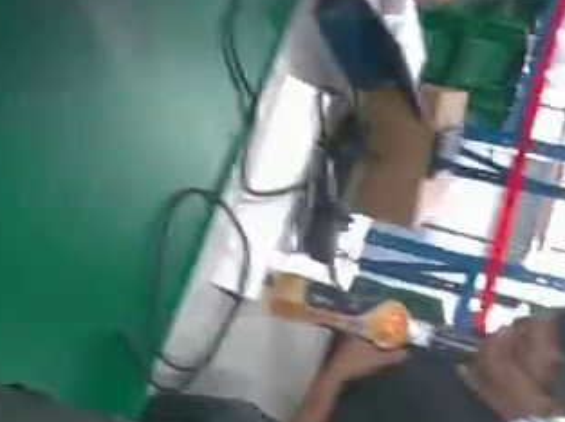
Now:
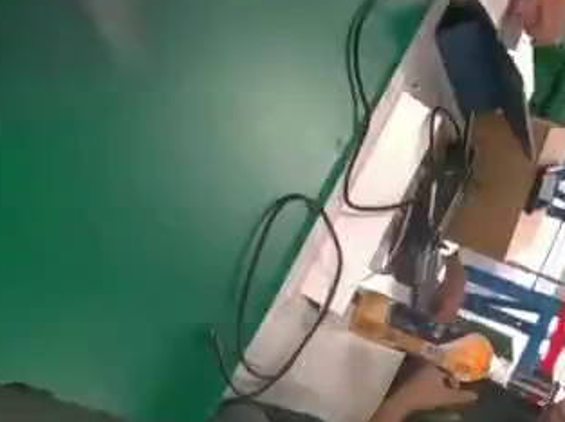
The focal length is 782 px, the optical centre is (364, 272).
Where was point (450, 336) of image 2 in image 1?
[366, 306]
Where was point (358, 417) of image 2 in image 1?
[290, 397]
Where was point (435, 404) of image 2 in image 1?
[367, 373]
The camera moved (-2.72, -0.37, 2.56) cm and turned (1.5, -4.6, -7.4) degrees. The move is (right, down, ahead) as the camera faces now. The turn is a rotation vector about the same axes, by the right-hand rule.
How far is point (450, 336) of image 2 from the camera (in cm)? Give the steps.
In image 1: (366, 306)
Lens distortion: small
Without the rotation = (366, 306) rotated by (-1.5, 4.6, 7.4) degrees = (423, 331)
Disparity in x = 423 - 450 = -27 px
Pixels from centre = 423 - 364 = 59 px
Depth = (focal length · move right - pixels from centre · move ahead) / disparity = (782 · (-2.72) - 59 · 2.56) / (-27) = (-2127.04 - 151.04) / (-27) = -2278.08 / (-27) = 84.4 cm
